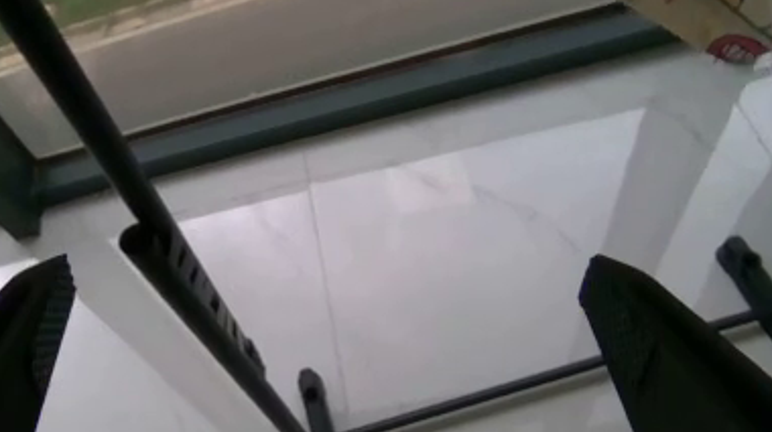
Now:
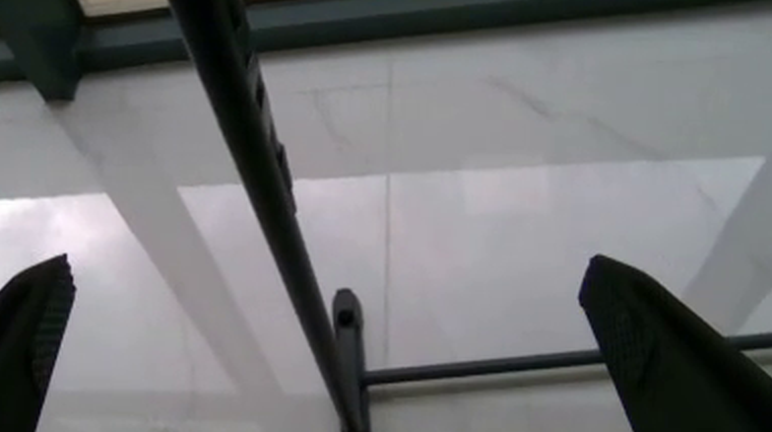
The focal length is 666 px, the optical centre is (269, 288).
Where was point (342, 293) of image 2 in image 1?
[304, 373]
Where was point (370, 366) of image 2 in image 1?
[338, 428]
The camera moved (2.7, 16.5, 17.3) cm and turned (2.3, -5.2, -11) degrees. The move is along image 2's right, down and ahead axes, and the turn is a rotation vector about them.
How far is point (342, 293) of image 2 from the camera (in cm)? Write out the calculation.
Same point in image 1: (304, 373)
Lens distortion: small
With the camera's turn undone = (304, 373) rotated by (-2.3, 5.2, 11) degrees = (345, 412)
Shift in y = 412 − 293 = 119 px
Pixels from centre = 412 − 288 = 124 px
Depth = (focal length × move down − pixels from centre × move ahead) / shift = (666 × 16.5 − 124 × 17.3) / 119 = (10989 − 2145.2) / 119 = 8843.8 / 119 = 74.3 cm
